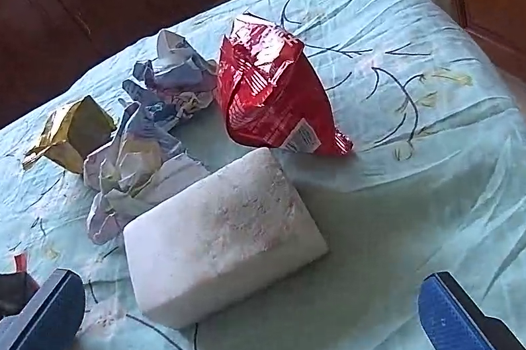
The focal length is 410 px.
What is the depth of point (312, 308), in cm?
14.9
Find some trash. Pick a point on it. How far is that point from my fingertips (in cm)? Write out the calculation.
Where the fingertips would meet: at (252, 267), depth ≈ 12.9 cm
Trash: at (272, 98), depth ≈ 16.6 cm
Forward = object depth - fingertip depth = 16.6 - 12.9 = 3.7 cm
Right of the fingertips ≈ 0.8 cm
Down from the fingertips ≈ -6.0 cm
Total distance = √(forward² + right² + down²) = √(3.7² + 0.8² + (-6.0)²) = 7.1 cm
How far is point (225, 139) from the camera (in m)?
0.240
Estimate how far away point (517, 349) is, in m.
0.066
